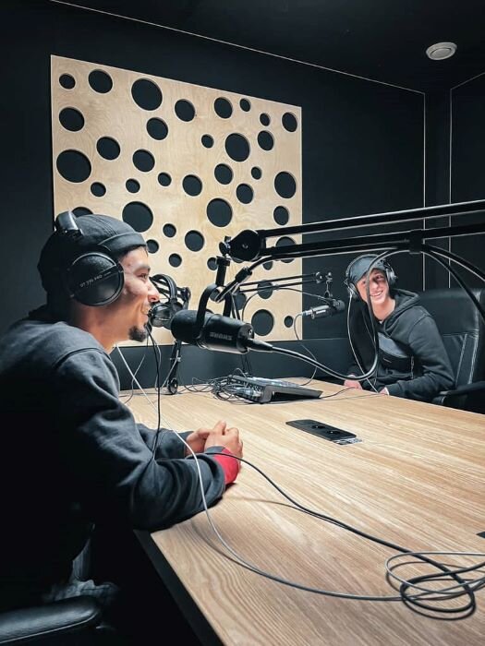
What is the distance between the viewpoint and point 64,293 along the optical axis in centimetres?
104

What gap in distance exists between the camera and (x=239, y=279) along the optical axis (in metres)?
0.96

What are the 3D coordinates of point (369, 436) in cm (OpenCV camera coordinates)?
(36, 32, 135)

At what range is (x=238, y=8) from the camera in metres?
2.36

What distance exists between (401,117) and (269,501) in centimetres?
310

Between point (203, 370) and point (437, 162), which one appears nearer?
point (203, 370)

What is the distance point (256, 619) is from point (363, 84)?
129 inches

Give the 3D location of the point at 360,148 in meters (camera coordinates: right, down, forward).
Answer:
(0.76, -1.12, 3.11)

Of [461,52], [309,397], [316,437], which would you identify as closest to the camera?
[316,437]

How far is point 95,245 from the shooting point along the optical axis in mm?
1055

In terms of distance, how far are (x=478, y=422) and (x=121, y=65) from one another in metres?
2.25

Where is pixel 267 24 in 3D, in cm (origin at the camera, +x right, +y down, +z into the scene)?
(13, -154, 250)

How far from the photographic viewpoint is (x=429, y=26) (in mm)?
2557

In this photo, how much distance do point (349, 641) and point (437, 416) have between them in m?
1.22

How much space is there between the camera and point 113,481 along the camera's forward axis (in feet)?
2.53

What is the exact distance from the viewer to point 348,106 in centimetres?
307

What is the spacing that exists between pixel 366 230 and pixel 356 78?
955 mm

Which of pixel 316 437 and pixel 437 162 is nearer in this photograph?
pixel 316 437

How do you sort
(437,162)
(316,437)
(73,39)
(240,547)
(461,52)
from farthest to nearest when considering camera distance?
(437,162)
(461,52)
(73,39)
(316,437)
(240,547)

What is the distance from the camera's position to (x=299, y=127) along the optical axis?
2.87 metres

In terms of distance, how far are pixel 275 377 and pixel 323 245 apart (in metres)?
1.89

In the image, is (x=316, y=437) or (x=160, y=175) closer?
(x=316, y=437)

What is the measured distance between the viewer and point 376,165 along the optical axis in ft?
10.4
